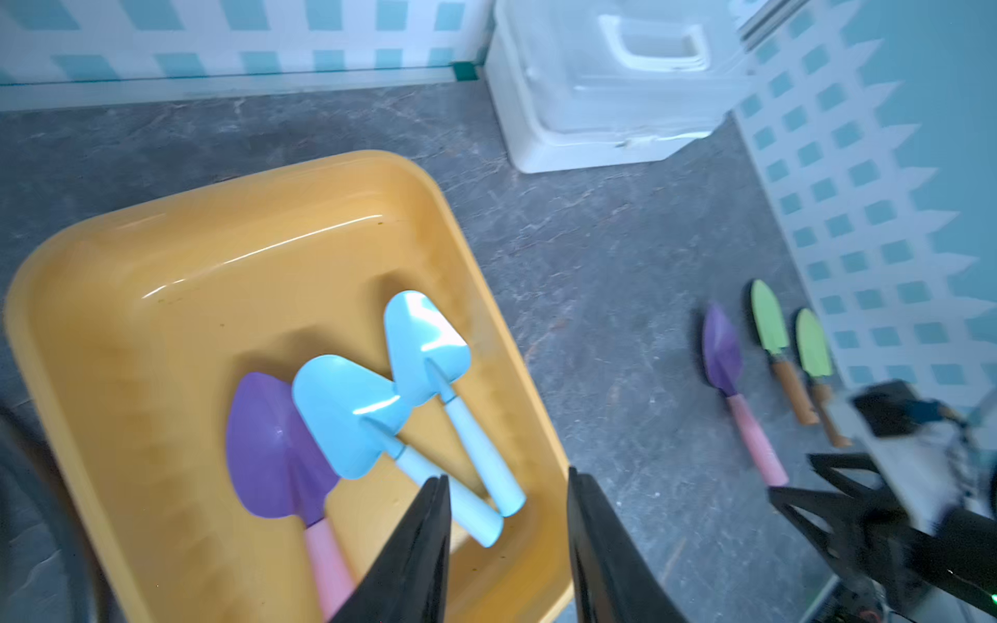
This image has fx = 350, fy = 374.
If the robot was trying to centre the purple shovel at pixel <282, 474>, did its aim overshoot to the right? Yes
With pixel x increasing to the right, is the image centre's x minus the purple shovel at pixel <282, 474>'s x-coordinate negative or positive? Positive
